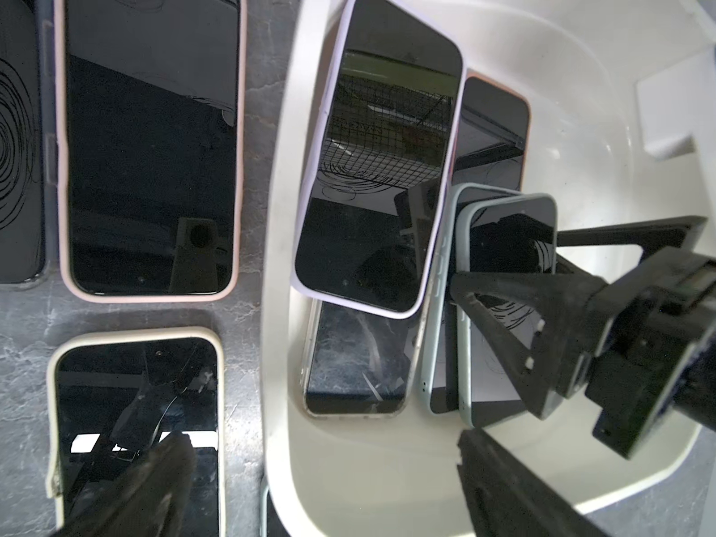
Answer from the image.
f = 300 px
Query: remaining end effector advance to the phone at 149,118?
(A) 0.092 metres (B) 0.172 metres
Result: A
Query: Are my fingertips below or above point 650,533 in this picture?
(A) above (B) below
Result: A
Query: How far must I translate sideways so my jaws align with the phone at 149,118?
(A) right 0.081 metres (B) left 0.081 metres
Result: B
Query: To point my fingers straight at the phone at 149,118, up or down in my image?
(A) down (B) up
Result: B
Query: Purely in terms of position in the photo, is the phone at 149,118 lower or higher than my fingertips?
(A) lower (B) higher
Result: B
